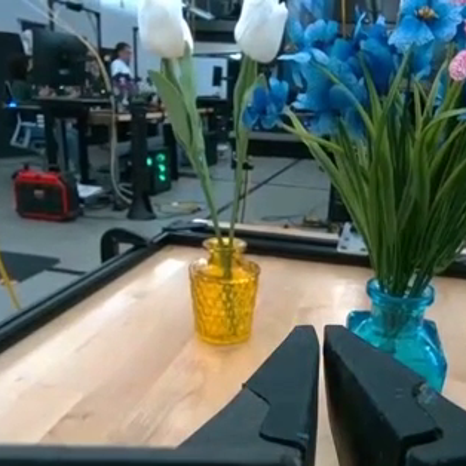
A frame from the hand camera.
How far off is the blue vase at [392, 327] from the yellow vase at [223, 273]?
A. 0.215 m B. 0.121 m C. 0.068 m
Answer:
A. 0.215 m
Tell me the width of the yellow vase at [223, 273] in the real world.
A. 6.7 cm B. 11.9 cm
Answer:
A. 6.7 cm
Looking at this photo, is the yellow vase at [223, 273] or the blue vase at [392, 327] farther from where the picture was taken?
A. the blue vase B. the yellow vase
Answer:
B. the yellow vase
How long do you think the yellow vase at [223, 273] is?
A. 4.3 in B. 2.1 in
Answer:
A. 4.3 in
